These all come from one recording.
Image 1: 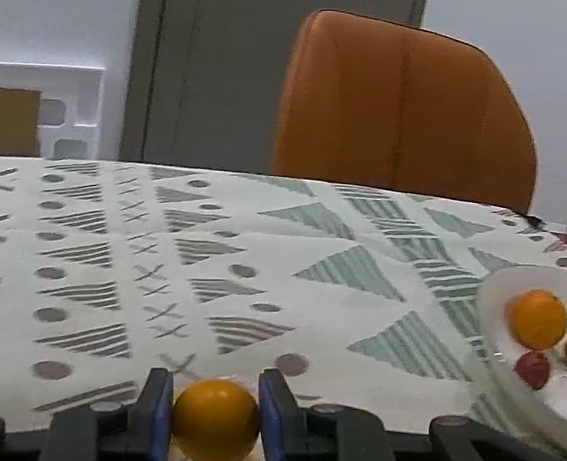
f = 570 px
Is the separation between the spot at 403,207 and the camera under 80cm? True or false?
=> true
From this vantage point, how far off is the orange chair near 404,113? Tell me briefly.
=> About 85.7cm from the camera.
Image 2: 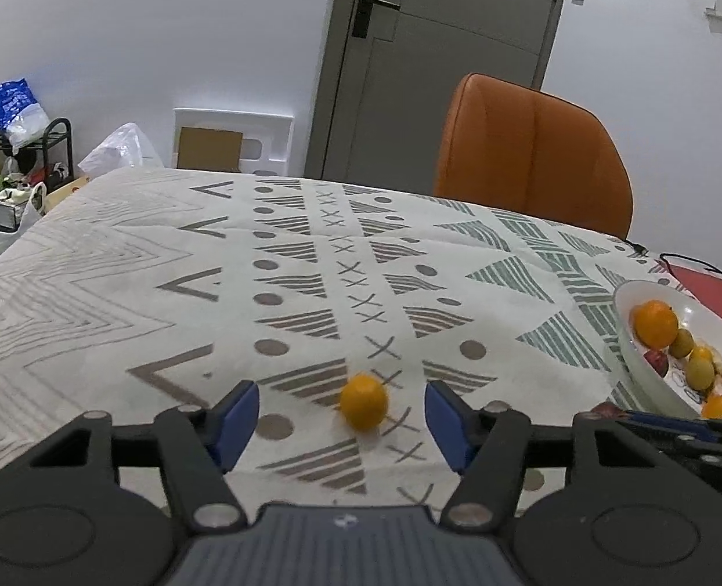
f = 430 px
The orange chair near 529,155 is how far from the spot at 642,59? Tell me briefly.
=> I'd say 75.9cm.
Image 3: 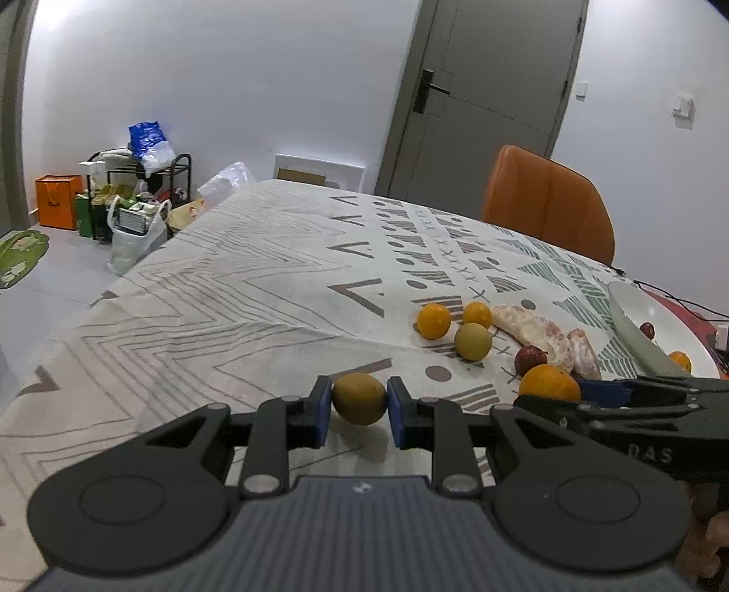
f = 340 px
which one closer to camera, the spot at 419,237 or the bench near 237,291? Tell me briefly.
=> The nearer one is the bench near 237,291.
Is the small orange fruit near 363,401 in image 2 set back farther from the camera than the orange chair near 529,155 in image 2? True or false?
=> false
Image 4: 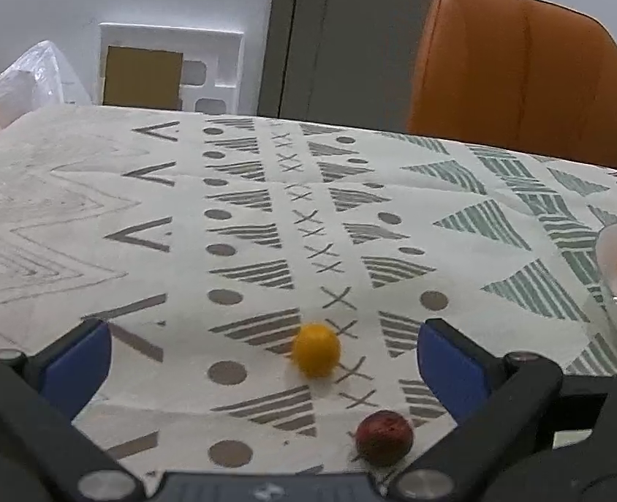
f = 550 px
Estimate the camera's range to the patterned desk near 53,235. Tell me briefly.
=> 31.7cm from the camera.
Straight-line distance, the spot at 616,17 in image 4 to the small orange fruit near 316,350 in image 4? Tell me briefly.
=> Approximately 144.9cm.
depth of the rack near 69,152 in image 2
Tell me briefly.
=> 139.1cm.
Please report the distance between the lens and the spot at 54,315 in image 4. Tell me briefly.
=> Around 25.9cm.
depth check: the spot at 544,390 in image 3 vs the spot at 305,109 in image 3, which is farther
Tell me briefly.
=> That would be the spot at 305,109 in image 3.
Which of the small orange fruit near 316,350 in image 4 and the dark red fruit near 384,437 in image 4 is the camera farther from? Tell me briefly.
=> The small orange fruit is further away.
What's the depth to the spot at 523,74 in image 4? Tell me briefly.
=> The spot at 523,74 in image 4 sits about 80.1cm away.
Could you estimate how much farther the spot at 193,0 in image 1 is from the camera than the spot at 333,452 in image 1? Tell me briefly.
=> by 145.0cm
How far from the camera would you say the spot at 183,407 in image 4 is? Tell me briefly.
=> Its depth is about 23.7cm.
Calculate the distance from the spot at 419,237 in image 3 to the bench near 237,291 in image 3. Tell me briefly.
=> About 24.5cm, straight-line.
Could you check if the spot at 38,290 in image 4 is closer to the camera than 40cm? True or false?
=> true
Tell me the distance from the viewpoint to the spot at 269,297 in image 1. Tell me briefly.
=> Estimated at 35.8cm.
